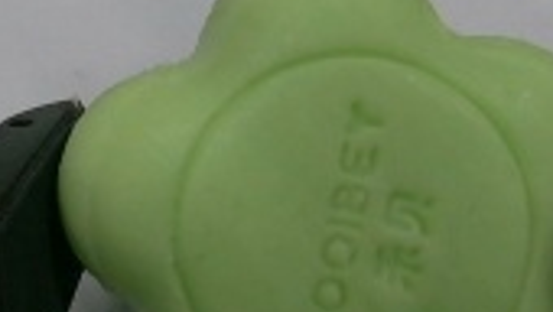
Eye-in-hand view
Guess how far pixel (121, 219) is from the lens. Tell me briefly.
Around 70 millimeters.
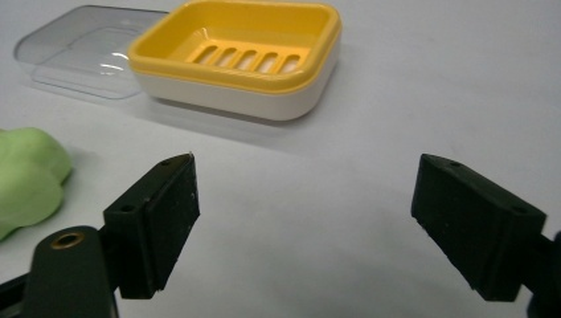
Guess how far pixel (48, 60) is from the lens. Tell me briefly.
Around 268 millimeters.
